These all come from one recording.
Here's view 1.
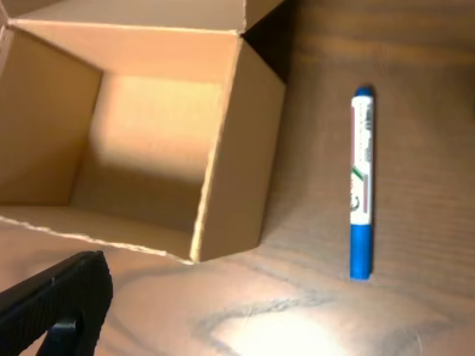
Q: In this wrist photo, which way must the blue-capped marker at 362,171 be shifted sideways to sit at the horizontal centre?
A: Left
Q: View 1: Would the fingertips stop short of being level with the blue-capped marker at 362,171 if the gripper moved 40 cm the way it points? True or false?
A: False
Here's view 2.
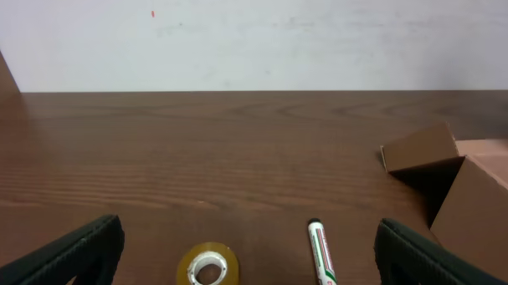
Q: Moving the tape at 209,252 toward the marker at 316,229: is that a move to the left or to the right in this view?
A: Right
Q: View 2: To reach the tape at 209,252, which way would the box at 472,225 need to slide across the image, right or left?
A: Left
